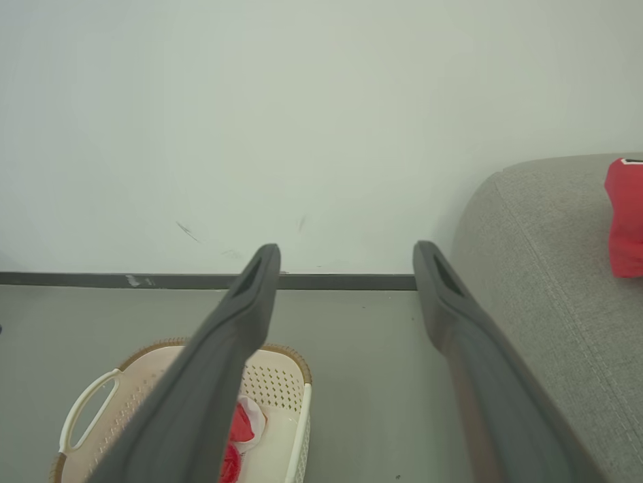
the spot at (490, 231) camera range (centimetres): 40
lens-to-spot at (437, 295) distance (centimetres): 8
spatial distance the spot at (580, 162) to the spot at (254, 312) (centimetres): 50
depth to the spot at (580, 162) (centimetres): 42
the spot at (389, 61) distance from viewpoint (centimetres): 46
the spot at (29, 182) depth value (centimetres): 69
nearer item, the spot at (422, 77) vs the spot at (254, 312): spot at (254, 312)
distance the spot at (490, 231) to the spot at (437, 295) (centimetres): 36
